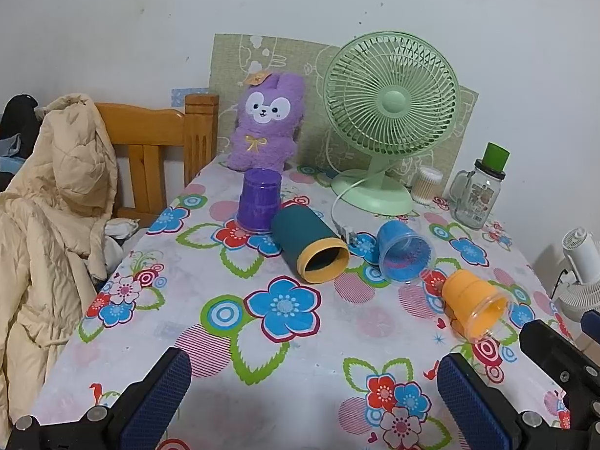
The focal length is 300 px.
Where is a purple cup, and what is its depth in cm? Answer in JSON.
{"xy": [258, 204], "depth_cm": 40.2}
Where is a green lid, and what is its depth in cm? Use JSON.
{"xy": [494, 158], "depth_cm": 50.2}
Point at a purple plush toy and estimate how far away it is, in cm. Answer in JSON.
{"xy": [269, 107], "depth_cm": 52.2}
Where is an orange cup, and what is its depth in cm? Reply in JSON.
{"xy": [478, 303], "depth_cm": 30.5}
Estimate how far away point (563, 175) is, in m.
0.616
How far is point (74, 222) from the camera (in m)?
0.477
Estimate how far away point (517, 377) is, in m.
0.295
